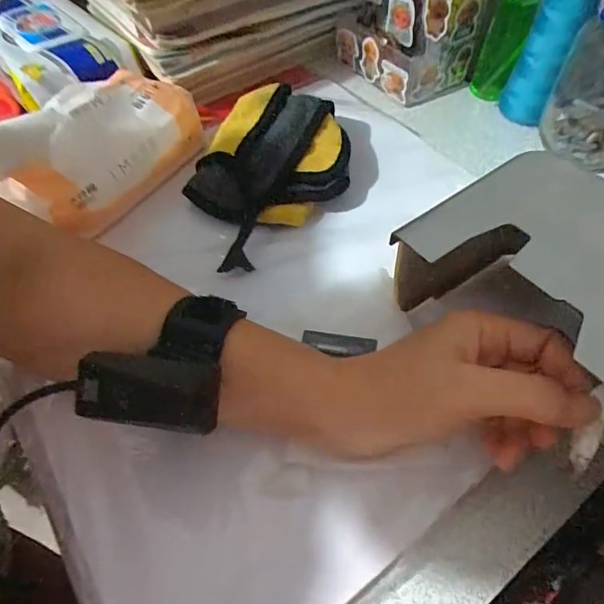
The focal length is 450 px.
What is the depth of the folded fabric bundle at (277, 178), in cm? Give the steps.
Endpoints: (205, 212), (333, 102)
Actual size ≈ 13.8 cm
Apparent size = √((333 − 205)² + (212 − 102)²) = 169 px
Distance = focal length × actual size / apparent size = 450 × 13.8 / 169 = 36.7 cm
